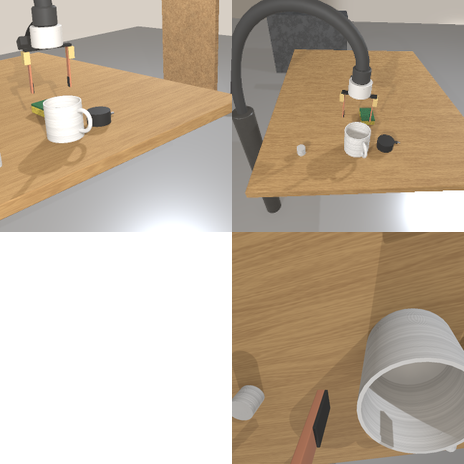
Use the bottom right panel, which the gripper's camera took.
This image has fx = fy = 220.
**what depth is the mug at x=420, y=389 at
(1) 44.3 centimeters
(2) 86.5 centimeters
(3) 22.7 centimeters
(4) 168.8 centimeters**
(3) 22.7 centimeters

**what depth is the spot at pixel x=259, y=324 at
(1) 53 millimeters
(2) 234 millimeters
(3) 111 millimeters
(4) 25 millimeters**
(2) 234 millimeters

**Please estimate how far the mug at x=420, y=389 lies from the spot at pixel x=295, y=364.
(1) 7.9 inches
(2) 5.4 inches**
(2) 5.4 inches

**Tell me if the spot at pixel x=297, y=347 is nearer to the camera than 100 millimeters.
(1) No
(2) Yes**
(1) No

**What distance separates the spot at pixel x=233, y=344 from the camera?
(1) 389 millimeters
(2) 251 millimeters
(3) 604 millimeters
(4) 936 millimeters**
(2) 251 millimeters

